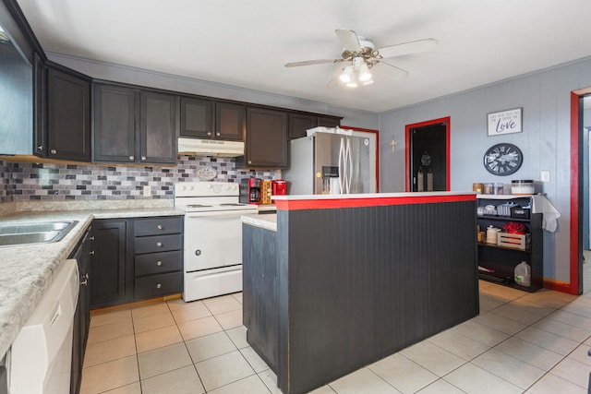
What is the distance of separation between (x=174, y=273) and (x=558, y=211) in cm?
411

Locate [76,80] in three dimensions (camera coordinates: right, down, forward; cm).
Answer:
(-198, -105, 271)

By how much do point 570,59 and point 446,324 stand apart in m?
3.02

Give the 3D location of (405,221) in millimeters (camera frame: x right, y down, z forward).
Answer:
(782, 177, 2121)

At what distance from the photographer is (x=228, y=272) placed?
321 cm

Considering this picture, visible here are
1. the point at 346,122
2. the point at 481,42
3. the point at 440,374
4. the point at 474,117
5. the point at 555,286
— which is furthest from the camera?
the point at 346,122

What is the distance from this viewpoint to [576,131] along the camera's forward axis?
313 centimetres

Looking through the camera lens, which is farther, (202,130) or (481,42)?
(202,130)

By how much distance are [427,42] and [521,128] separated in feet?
7.31

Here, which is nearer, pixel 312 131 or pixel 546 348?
pixel 546 348

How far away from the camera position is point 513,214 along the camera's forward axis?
136 inches

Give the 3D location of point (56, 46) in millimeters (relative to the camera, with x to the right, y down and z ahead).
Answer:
(-2228, -1405, 2795)

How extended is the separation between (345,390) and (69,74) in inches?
130

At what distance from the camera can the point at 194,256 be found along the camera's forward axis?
303 centimetres

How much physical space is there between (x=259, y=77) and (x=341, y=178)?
1601 millimetres

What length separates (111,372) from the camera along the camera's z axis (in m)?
1.87

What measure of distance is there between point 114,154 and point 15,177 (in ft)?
2.85

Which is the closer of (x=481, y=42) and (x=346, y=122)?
(x=481, y=42)

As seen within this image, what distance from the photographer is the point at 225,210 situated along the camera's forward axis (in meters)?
3.15

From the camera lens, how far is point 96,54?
2.96 meters

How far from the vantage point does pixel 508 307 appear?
2.84m

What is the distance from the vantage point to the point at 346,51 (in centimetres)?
255

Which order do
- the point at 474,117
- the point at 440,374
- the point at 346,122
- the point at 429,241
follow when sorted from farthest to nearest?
the point at 346,122 → the point at 474,117 → the point at 429,241 → the point at 440,374
